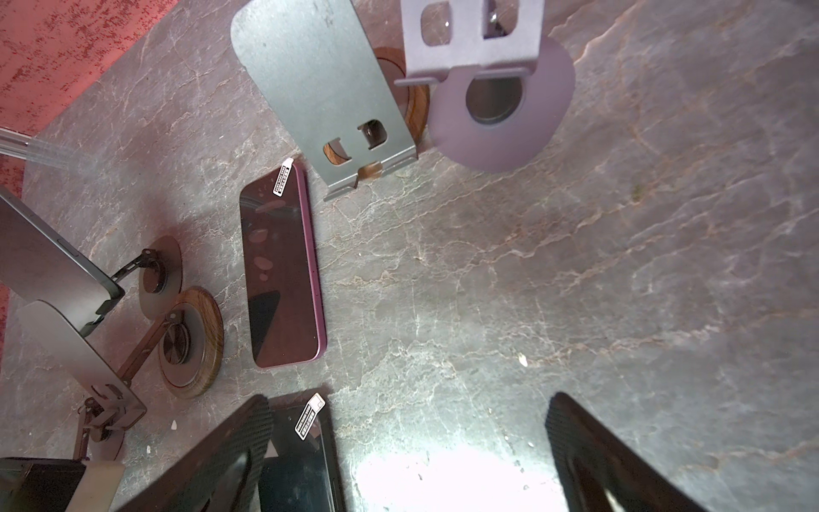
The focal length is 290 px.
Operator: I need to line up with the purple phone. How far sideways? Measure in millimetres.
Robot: Approximately 92 millimetres left.
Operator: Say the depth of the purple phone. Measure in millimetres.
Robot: 226 millimetres or so.
